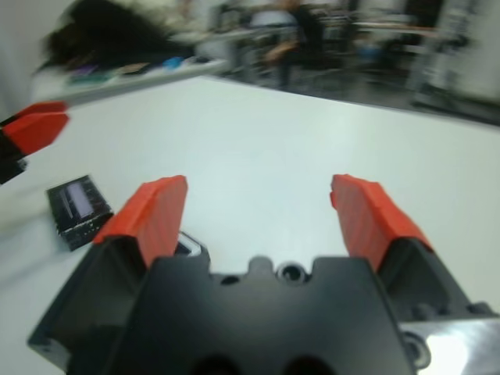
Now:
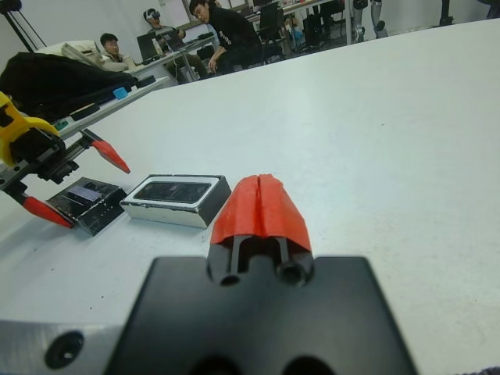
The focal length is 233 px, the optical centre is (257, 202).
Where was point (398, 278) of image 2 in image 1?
out of view
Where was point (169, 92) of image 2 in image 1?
[214, 85]
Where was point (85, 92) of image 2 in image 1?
[137, 53]
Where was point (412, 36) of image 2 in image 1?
[469, 130]
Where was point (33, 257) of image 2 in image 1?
[14, 247]
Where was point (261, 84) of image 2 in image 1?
[298, 122]
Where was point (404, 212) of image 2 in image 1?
out of view
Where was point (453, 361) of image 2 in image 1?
out of view
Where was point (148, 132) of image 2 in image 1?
[173, 132]
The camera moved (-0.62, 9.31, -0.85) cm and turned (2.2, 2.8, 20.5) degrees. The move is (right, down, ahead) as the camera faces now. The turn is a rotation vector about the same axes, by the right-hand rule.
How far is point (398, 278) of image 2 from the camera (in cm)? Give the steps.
Same point in image 1: out of view, so can't triangulate
Depth by eye ≈ 12.0 cm
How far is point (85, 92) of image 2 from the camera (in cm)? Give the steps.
Same point in image 1: (137, 53)
Lens distortion: small
Corrected for the turn = (137, 53) rotated by (-2.2, -2.8, -20.5) degrees = (81, 114)
Shift in y = 114 - 92 = 22 px
Pixels from centre = 114 - 202 = -88 px
Depth = (focal length * move down - pixels from centre * move ahead) / shift = (233 * 9.31 - (-88) * (-0.85)) / 22 = (2169.23 - 74.8) / 22 = 2094.43 / 22 = 95.2 cm
